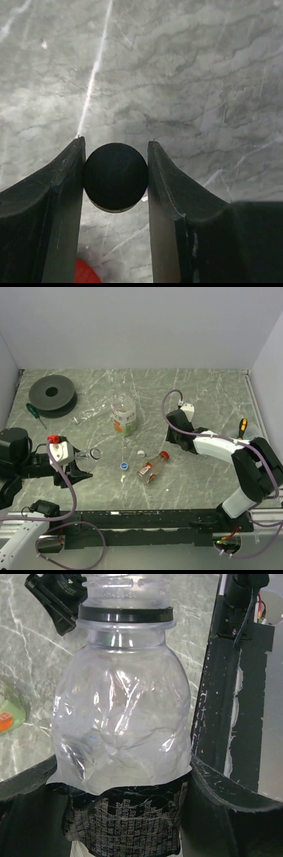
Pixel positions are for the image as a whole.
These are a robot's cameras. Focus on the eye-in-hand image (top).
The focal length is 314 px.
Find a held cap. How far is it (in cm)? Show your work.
Position in the image: (115, 178)
Opposite edges: (116, 143), (116, 212)
Span in pixels = 212 - 143 = 69 px
Real span ≈ 2.9 cm
Distance from the camera = focal length · real span / span in pixels = 314 · 2.9 / 69 = 13.2 cm
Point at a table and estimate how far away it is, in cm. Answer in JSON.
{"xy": [250, 45], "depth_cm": 16.6}
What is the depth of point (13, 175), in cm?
19.3
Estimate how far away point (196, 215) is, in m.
0.07
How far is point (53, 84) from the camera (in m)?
0.18
